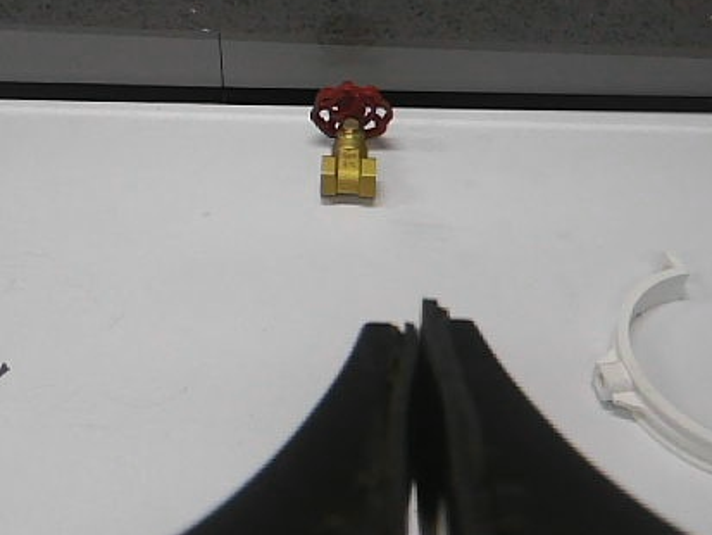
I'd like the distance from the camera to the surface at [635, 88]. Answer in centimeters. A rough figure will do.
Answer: Around 59 cm.
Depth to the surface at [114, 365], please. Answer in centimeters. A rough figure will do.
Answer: Around 42 cm.
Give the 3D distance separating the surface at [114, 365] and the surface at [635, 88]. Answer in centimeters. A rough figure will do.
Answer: Around 40 cm.
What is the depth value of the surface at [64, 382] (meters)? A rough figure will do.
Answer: Around 0.41 m.
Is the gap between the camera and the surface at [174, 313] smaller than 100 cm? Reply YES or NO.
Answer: YES.
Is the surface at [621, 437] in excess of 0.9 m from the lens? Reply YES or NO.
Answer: NO.
